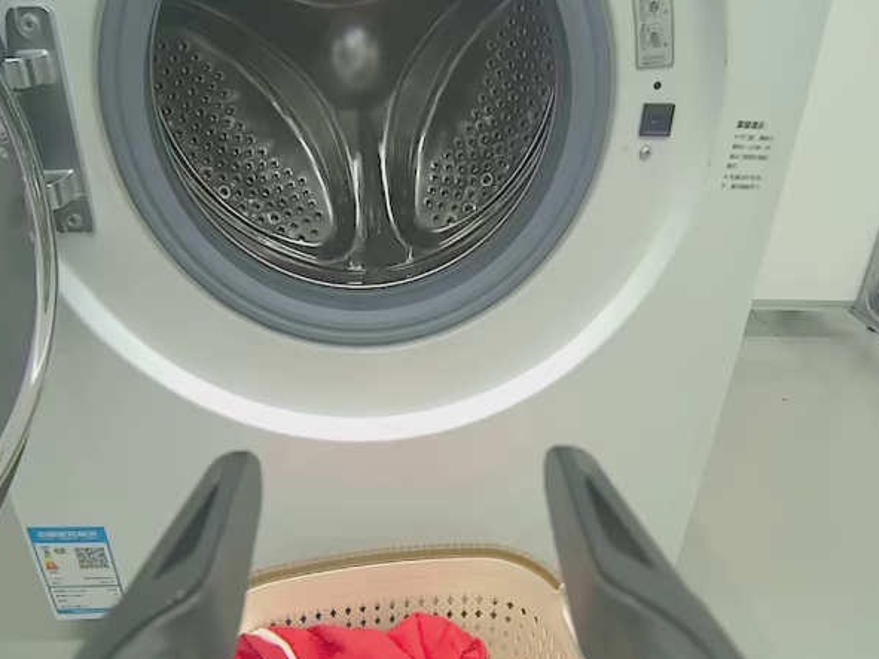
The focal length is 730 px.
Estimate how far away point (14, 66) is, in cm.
39.4
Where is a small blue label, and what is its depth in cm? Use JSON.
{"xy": [75, 563], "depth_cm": 58.7}
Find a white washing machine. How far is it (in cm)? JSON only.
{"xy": [439, 39], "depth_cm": 72.2}
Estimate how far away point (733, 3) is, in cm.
41.4
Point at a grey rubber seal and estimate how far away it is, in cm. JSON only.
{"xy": [326, 314], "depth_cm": 51.7}
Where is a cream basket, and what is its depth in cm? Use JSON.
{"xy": [491, 589], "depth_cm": 54.4}
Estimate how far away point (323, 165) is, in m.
0.794
